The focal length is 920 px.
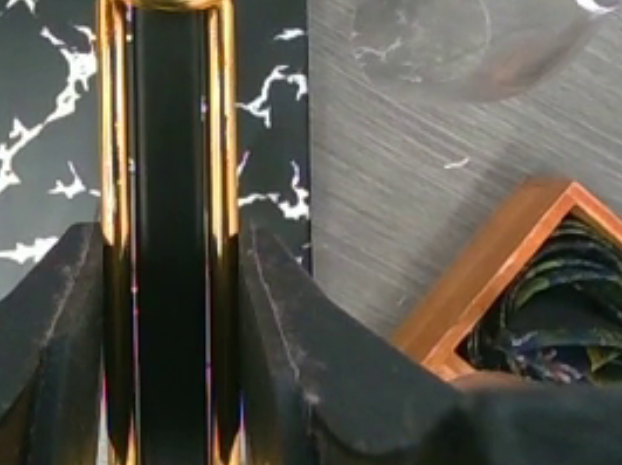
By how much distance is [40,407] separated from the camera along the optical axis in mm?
81

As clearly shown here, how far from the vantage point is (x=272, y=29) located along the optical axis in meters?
0.394

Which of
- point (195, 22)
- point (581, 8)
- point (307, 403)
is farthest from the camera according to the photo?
point (581, 8)

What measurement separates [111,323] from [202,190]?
0.024 m

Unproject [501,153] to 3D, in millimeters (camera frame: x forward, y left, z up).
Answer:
(439, -87, 38)

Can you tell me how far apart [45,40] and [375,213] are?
0.168 metres

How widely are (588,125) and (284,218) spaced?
0.153 m

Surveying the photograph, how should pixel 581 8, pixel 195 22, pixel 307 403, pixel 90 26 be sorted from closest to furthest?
pixel 307 403 → pixel 195 22 → pixel 581 8 → pixel 90 26

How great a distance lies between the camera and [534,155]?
442 millimetres

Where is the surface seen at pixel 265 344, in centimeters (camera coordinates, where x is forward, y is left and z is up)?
(9.9, 0.5, -1.2)

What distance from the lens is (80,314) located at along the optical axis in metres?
0.106

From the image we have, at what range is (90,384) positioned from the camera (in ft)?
0.377

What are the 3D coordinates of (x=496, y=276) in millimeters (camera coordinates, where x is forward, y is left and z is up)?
(393, -74, -17)

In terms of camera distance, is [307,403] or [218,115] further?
[218,115]

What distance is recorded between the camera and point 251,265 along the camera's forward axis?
12.3cm

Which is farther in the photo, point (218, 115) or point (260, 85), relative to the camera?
point (260, 85)

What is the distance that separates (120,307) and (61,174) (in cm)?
26.4

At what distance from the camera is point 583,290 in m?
0.396

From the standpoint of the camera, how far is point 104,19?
12.9 centimetres

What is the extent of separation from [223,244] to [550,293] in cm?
27.9

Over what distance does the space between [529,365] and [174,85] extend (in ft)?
0.940

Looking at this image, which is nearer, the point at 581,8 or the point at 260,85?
the point at 581,8

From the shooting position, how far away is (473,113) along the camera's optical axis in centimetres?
43.5
